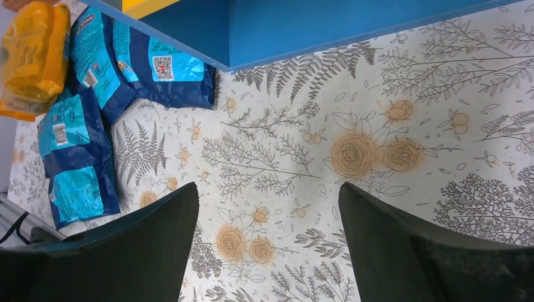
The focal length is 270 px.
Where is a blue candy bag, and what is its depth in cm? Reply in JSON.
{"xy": [75, 146], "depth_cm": 40.0}
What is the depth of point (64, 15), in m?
0.40
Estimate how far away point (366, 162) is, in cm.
24.7
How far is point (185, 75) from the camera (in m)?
0.32
